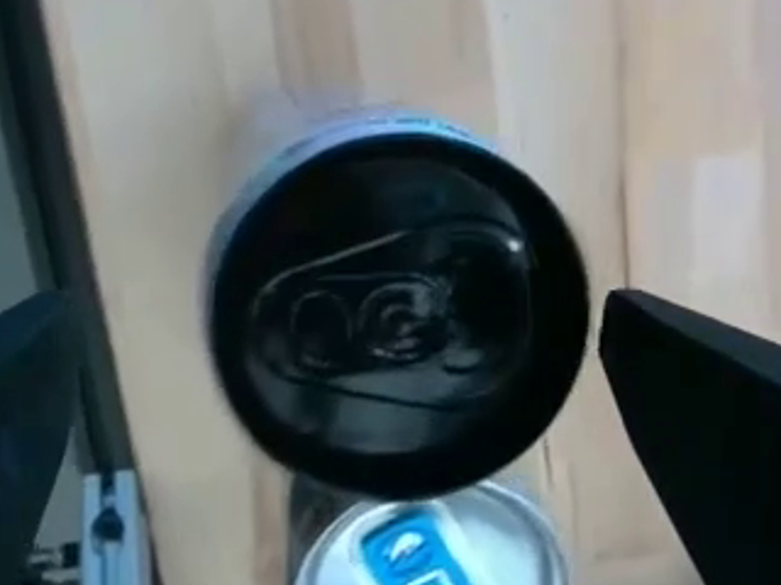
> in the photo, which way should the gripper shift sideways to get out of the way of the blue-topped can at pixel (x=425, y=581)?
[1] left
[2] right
1
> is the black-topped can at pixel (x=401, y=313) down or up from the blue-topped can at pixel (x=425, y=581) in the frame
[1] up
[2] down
1
